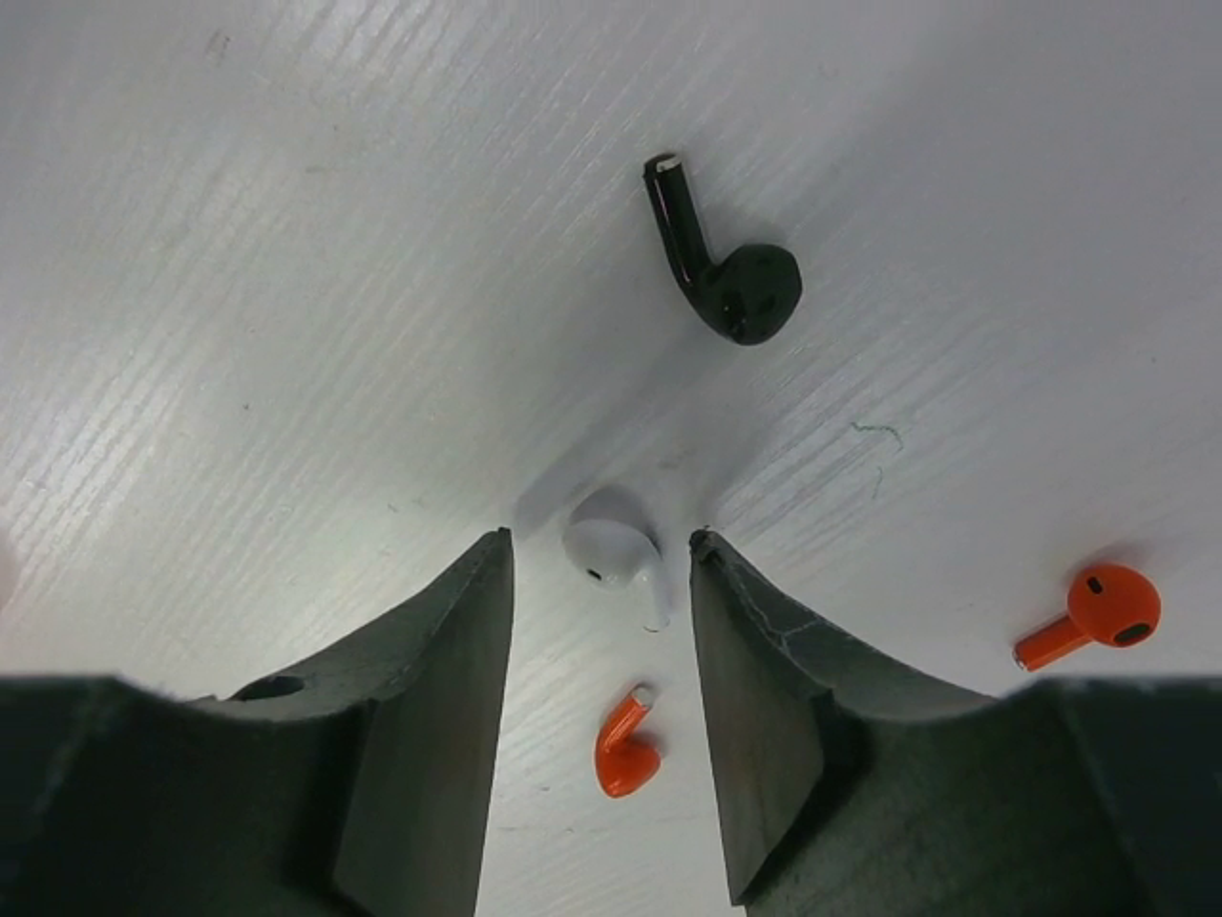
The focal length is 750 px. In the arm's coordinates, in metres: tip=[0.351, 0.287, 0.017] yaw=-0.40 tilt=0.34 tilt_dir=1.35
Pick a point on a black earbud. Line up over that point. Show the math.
Black earbud: at (728, 281)
Where the gripper would land: (601, 545)
Offset right in the picture ~ 0.020 m
Offset up in the picture ~ 0.056 m
Picture right, in the arm's axes = (cos(yaw), sin(yaw)) = (cos(-0.40), sin(-0.40)) = (0.921, -0.389)
Picture up, in the arm's axes = (-sin(yaw), cos(yaw)) = (0.389, 0.921)
Move = offset right * picture right + offset up * picture up = 0.020 * (0.921, -0.389) + 0.056 * (0.389, 0.921) = (0.040, 0.044) m
Goal = tip + move = (0.351, 0.287) + (0.040, 0.044) = (0.391, 0.331) m
Length of the move = sqrt(0.040**2 + 0.044**2) = 0.059 m
Lined up before the move (within 0.02 m)? 0.059 >= 0.02, so no
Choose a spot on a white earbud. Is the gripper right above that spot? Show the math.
White earbud: at (613, 541)
Where the gripper would land: (601, 545)
Offset right in the picture ~ 0.002 m
Offset up in the picture ~ 0.001 m
Picture right, in the arm's axes = (cos(yaw), sin(yaw)) = (cos(-0.40), sin(-0.40)) = (0.921, -0.389)
Picture up, in the arm's axes = (-sin(yaw), cos(yaw)) = (0.389, 0.921)
Move = offset right * picture right + offset up * picture up = 0.002 * (0.921, -0.389) + 0.001 * (0.389, 0.921) = (0.002, 0.000) m
Goal = tip + move = (0.351, 0.287) + (0.002, 0.000) = (0.353, 0.287) m
Length of the move = sqrt(0.002**2 + 0.000**2) = 0.002 m
Lined up (within 0.02 m)? 0.002 < 0.02, so yes
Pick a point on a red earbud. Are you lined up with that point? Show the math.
Red earbud: at (627, 747)
Where the gripper would land: (601, 545)
Offset right in the picture ~ 0.006 m
Offset up in the picture ~ -0.067 m
Picture right, in the arm's axes = (cos(yaw), sin(yaw)) = (cos(-0.40), sin(-0.40)) = (0.921, -0.389)
Picture up, in the arm's axes = (-sin(yaw), cos(yaw)) = (0.389, 0.921)
Move = offset right * picture right + offset up * picture up = 0.006 * (0.921, -0.389) + (-0.067) * (0.389, 0.921) = (-0.021, -0.064) m
Goal = tip + move = (0.351, 0.287) + (-0.021, -0.064) = (0.330, 0.223) m
Length of the move = sqrt((-0.021)**2 + (-0.064)**2) = 0.067 m
Lined up (within 0.02 m)? 0.067 >= 0.02, so no
